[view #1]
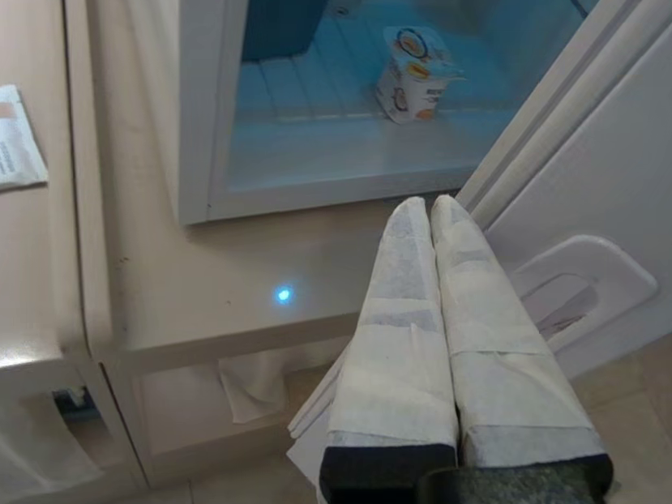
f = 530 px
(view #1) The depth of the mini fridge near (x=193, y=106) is 308 mm.
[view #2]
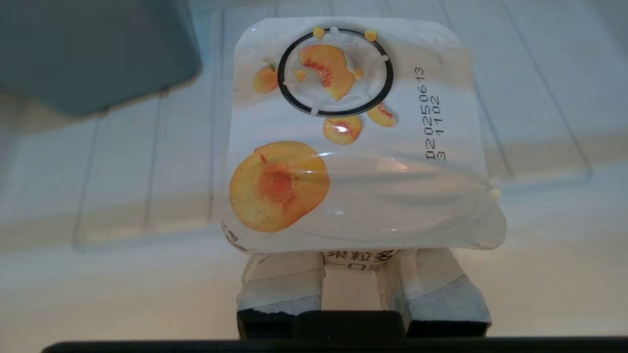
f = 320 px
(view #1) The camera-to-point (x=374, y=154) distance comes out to 456 mm.
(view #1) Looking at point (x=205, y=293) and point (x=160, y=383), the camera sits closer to point (x=205, y=293).
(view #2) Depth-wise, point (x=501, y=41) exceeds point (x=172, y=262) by 60 mm.
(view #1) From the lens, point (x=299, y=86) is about 471 mm away.
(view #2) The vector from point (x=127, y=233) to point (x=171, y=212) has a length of 39 mm.
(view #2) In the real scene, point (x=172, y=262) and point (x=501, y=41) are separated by 357 mm, point to point.
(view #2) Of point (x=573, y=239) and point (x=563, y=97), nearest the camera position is point (x=573, y=239).
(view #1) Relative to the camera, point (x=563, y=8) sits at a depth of 448 mm.
